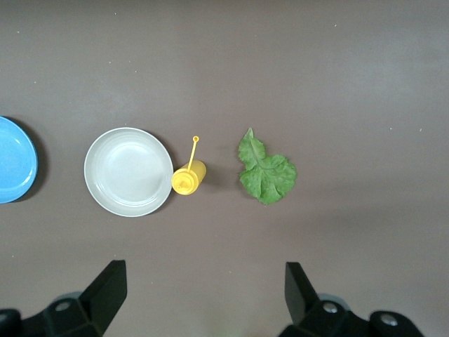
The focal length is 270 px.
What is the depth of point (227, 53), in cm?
57.3
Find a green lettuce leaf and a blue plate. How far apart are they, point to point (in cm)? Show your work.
Green lettuce leaf: at (269, 175), depth: about 60.3 cm
Blue plate: at (17, 151), depth: about 60.1 cm
Offset in the image plane: about 56.3 cm
Depth offset = 60.3 - 60.1 = 0.2 cm
Total distance = sqrt(offset in the image plane^2 + depth offset^2) = sqrt(56.3^2 + 0.2^2) = 56.3 cm
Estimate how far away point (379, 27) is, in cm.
55.9
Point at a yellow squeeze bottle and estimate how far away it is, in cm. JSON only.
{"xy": [187, 178], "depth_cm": 45.9}
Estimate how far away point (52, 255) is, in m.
0.65
